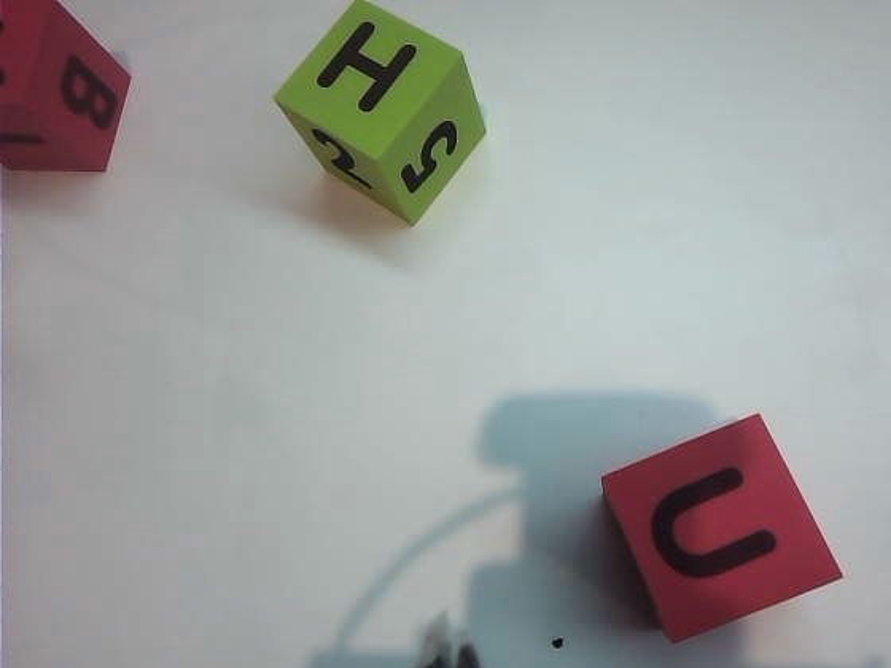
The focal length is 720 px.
1. If the red block at (726, 541) were nudged away from the picture's centre line, which way would it travel, left or right?
right
2. With the photo rotated by two full turns, is the green block at (379, 102) to the left or right of the red block at (726, 541)?
left
3. If the gripper shifted slightly left, as seen from its camera, would its distance to the green block at (379, 102) become larger or smaller?
smaller
